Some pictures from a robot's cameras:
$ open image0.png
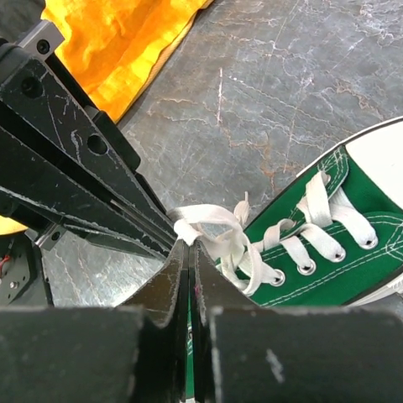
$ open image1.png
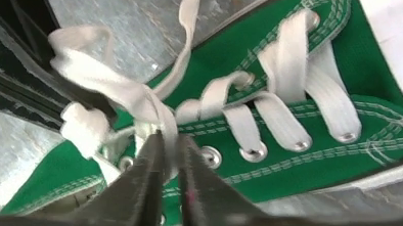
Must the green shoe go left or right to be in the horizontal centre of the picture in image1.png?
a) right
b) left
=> b) left
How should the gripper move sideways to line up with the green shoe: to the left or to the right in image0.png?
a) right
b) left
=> a) right
